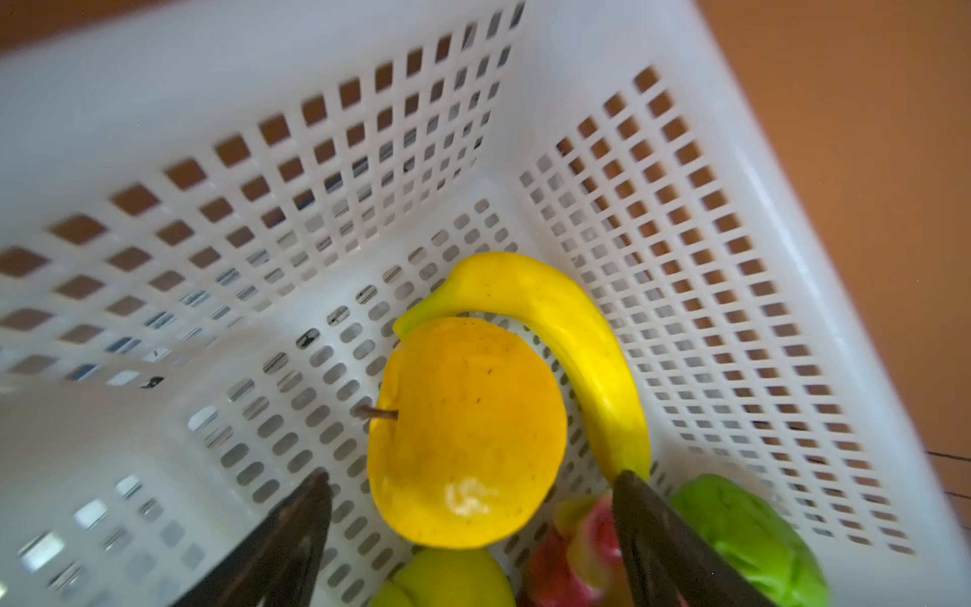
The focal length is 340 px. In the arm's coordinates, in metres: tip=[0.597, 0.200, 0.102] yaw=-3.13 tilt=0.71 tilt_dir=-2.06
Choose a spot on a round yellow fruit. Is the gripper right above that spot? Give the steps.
Round yellow fruit: at (468, 410)
Going straight down, the gripper lands at: (464, 488)
Offset right in the picture ≈ 0.002 m
Offset up in the picture ≈ 0.020 m
Picture right, in the arm's axes = (cos(yaw), sin(yaw)) = (cos(-3.13), sin(-3.13)) = (-1.000, -0.012)
Picture up, in the arm's axes = (-sin(yaw), cos(yaw)) = (0.012, -1.000)
Move = offset right × picture right + offset up × picture up = 0.002 × (-1.000, -0.012) + 0.020 × (0.012, -1.000) = (-0.002, -0.020) m
Goal = tip + move = (0.597, 0.200) + (-0.002, -0.020) = (0.595, 0.180) m
Distance to move = √((-0.002)² + (-0.020)²) = 0.02010 m
Lined up (within 0.02 m)? 0.02010 ≥ 0.02, so no
